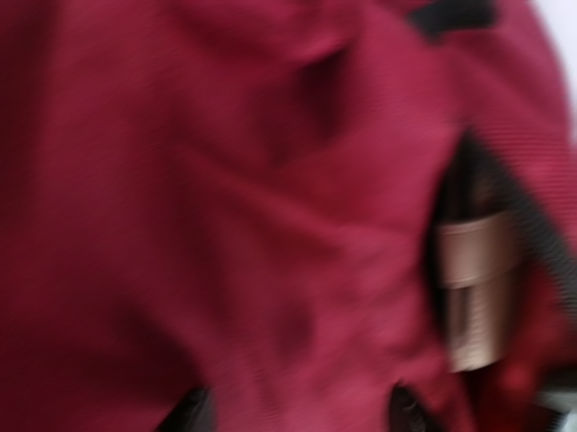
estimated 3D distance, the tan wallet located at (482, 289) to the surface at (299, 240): 5.9 centimeters
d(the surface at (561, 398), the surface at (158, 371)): 12.0 centimeters
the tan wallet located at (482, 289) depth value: 11.2 centimeters
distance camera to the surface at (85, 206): 8.3 centimeters
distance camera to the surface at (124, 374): 8.8 centimeters
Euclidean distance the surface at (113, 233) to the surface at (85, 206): 0.9 centimeters
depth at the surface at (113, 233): 8.7 centimeters
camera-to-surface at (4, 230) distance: 7.3 centimeters
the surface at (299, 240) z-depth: 10.7 centimeters
